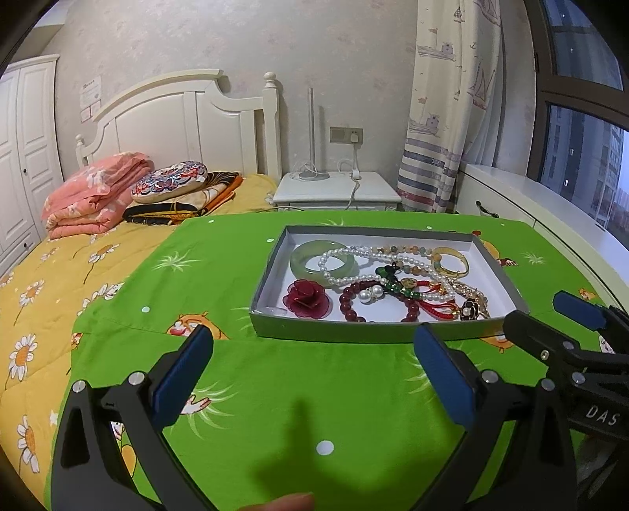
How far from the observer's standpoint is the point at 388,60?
0.908 m

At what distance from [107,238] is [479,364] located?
48.21 inches

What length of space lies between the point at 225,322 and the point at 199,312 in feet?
0.123

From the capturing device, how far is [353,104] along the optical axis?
1.068m

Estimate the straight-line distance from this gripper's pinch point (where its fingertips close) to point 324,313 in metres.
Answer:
0.110

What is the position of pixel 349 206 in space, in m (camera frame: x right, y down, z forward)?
(0.146, -0.212, 0.962)

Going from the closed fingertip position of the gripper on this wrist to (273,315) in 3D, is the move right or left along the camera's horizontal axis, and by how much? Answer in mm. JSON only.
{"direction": "left", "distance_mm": 34}

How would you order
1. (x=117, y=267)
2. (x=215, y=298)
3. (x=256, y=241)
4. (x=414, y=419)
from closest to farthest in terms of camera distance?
(x=414, y=419)
(x=215, y=298)
(x=256, y=241)
(x=117, y=267)

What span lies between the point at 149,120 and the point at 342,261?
1.462 metres

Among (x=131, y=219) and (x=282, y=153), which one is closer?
(x=131, y=219)

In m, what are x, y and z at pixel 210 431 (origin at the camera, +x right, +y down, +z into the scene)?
(-0.080, 0.134, 0.139)

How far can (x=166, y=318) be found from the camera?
0.761 ft

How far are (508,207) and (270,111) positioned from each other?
1101 millimetres

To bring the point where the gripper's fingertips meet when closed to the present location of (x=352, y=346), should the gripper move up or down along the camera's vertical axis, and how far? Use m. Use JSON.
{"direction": "down", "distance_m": 0.045}

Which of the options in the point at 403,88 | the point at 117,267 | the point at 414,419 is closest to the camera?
the point at 414,419

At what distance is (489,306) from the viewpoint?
0.232 meters

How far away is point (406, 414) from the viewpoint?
150mm

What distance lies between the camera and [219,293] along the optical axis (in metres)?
0.269

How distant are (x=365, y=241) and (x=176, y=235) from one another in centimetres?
33.0

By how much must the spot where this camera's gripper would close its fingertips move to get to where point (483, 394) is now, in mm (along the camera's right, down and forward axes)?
(58, 11, -73)

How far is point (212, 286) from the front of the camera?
0.280 meters

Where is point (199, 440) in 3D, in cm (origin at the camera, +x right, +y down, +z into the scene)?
(-8.8, 14.0, 13.1)

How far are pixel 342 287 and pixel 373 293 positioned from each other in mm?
38

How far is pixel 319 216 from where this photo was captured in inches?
17.13

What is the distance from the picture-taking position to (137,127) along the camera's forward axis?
1.015m

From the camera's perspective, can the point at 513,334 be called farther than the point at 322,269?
No

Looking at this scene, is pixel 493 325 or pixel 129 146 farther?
pixel 129 146
